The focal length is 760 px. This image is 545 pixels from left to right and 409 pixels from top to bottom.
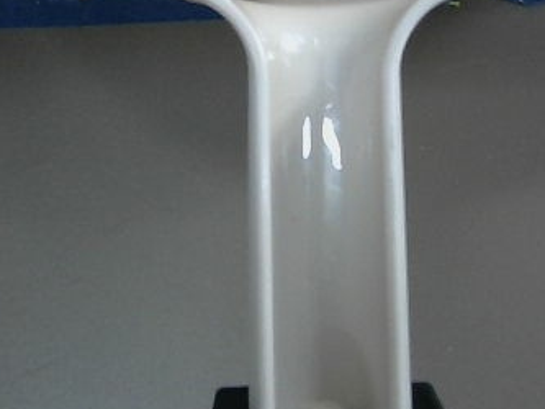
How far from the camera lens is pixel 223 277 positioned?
252 mm

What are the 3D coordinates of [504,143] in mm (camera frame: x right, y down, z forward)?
(73, -19, 239)

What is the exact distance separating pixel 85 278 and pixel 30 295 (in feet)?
0.07

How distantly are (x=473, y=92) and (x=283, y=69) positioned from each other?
0.363 feet

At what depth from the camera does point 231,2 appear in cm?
14.7

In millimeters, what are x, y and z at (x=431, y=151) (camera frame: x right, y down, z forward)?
(50, -17, 241)

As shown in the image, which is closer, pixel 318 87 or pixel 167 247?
pixel 318 87

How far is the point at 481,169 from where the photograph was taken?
0.24 m

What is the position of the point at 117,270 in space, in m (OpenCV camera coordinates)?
(-0.051, 0.022, 0.253)

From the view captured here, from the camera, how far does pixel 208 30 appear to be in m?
0.23

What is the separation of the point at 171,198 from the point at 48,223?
0.04 metres

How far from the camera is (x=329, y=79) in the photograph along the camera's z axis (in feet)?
0.47

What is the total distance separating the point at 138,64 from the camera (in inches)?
9.36

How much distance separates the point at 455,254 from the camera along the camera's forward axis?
0.25m

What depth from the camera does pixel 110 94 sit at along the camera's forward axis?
0.24m

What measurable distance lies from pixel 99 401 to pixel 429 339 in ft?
0.37

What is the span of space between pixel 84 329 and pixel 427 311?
0.11 m

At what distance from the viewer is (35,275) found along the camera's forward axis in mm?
254

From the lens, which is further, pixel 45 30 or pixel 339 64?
pixel 45 30

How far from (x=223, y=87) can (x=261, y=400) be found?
126 millimetres
